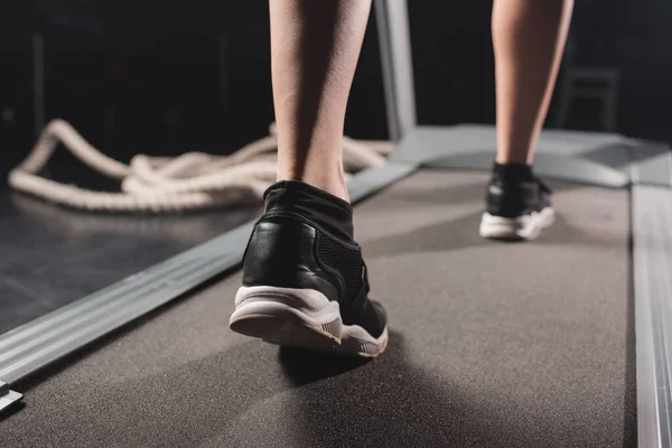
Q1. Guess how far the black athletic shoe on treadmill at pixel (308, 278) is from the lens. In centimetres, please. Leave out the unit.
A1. 95.5

